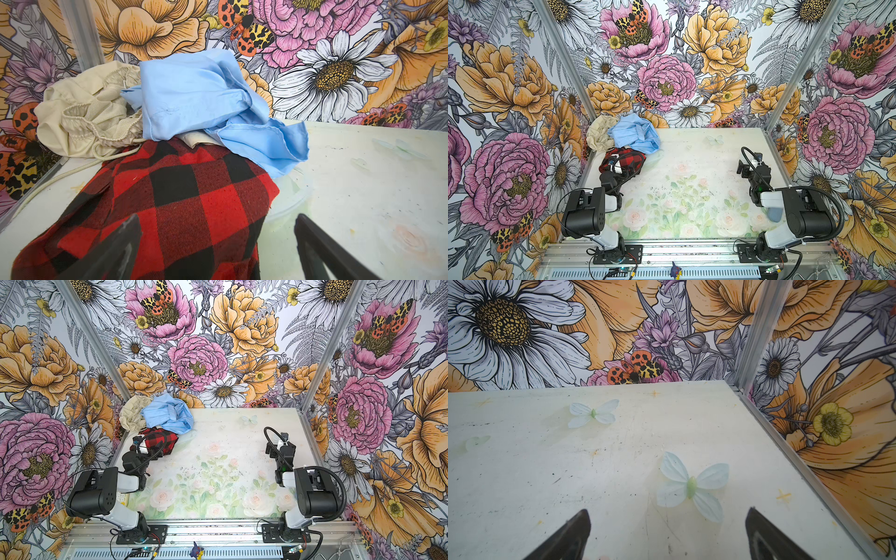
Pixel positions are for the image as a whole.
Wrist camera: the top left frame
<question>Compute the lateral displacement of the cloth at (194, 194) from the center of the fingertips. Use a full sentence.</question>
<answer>The left/right displacement of the cloth at (194, 194) relative to the tool tip is 2 cm to the left.</answer>
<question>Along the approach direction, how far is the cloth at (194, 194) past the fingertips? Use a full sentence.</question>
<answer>Depth-wise, along the approach, the cloth at (194, 194) lies in front of the fingers by 4 cm.</answer>
